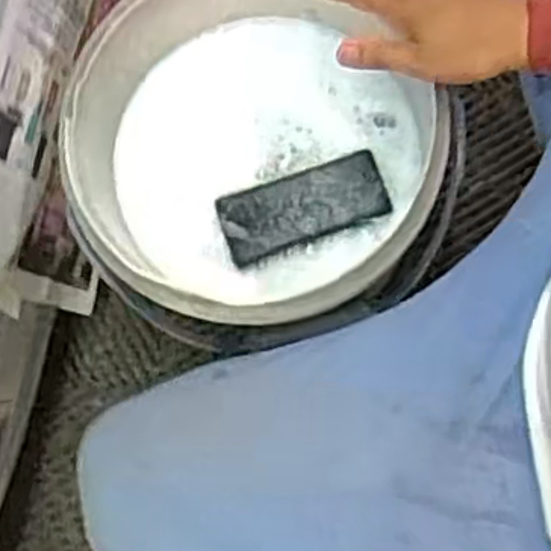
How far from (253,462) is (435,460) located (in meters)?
0.120

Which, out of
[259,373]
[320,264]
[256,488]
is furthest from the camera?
[320,264]

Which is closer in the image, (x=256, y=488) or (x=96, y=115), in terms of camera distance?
(x=256, y=488)

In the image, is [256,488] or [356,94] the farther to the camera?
[356,94]

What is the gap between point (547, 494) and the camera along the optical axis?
1.895 feet

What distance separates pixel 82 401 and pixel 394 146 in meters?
0.431

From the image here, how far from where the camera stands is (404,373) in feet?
2.122

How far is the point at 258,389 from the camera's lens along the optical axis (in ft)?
2.201

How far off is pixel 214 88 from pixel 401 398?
353 mm

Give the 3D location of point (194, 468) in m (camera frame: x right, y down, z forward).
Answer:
(-0.054, 0.128, 0.636)

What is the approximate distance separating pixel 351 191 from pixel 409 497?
11.07 inches

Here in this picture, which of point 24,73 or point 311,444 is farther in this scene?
point 24,73

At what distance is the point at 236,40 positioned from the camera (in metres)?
0.843

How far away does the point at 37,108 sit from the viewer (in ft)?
2.386

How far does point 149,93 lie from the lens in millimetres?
839

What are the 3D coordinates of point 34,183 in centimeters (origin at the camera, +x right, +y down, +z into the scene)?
(-19.5, -7.4, 75.9)

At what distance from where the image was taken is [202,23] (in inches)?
32.57

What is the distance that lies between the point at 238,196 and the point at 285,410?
0.222 m

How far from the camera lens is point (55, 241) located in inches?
34.12

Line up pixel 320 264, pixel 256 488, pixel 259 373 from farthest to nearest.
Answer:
pixel 320 264 > pixel 259 373 > pixel 256 488

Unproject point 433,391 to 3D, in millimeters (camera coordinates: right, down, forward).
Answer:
(106, 77, 633)

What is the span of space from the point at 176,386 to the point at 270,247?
0.522 feet

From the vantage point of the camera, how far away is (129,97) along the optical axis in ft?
2.700
